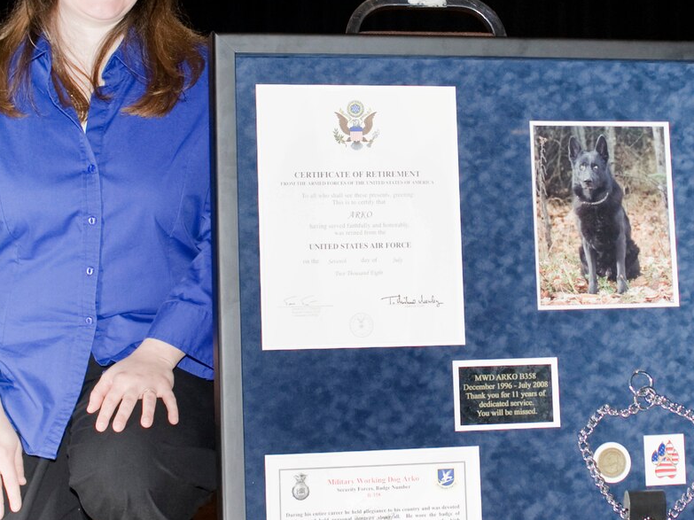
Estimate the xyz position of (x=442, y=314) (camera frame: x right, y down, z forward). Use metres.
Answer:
(0.12, 0.07, 1.58)

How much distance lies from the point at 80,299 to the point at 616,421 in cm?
83

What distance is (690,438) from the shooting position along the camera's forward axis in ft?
5.27

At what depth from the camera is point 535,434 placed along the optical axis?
1.58 meters

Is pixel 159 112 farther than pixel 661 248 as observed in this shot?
Yes

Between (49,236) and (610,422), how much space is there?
89cm

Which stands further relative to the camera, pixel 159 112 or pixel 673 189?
pixel 159 112

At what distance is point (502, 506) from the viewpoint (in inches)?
61.5

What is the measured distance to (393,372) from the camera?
5.14 feet

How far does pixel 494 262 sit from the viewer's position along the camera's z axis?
1594 mm

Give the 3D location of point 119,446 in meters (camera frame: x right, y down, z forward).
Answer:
(-0.34, 0.28, 1.95)

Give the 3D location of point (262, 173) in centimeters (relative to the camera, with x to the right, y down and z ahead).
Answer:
(-10, -11, 157)

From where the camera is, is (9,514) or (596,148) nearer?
(596,148)

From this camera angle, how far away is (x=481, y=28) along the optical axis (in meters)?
6.50

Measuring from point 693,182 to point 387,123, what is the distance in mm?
424

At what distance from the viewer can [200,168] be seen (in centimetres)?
199

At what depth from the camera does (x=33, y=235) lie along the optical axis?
194 cm

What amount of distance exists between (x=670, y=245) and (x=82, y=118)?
0.92m

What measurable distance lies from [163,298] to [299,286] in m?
0.50

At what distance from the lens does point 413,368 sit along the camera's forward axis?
157 cm

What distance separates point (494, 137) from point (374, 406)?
0.38 m
